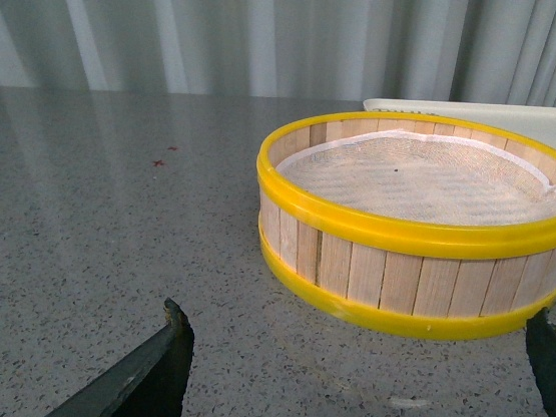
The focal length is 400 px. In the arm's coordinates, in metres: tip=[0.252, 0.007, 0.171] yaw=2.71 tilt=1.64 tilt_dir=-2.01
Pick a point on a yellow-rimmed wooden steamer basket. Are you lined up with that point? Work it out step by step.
Yellow-rimmed wooden steamer basket: pixel (384, 273)
Where the gripper would land if lowered straight down: below the image
Gap right in the image ≈ 0.023 m
Gap up in the image ≈ 0.088 m
Image right, in the arm's axes = (cos(yaw), sin(yaw)) = (cos(2.71), sin(2.71)) = (-0.908, 0.418)
Image up, in the arm's axes = (-sin(yaw), cos(yaw)) = (-0.418, -0.908)
Move = gap right × image right + gap up × image up = 0.023 × (-0.908, 0.418) + 0.088 × (-0.418, -0.908) = (-0.058, -0.070) m
Target = tip + move = (0.252, 0.007) + (-0.058, -0.070) = (0.194, -0.063) m
Length of the move = √((-0.058)² + (-0.070)²) = 0.091 m
Lined up (within 0.02 m)? 0.091 ≥ 0.02, so no
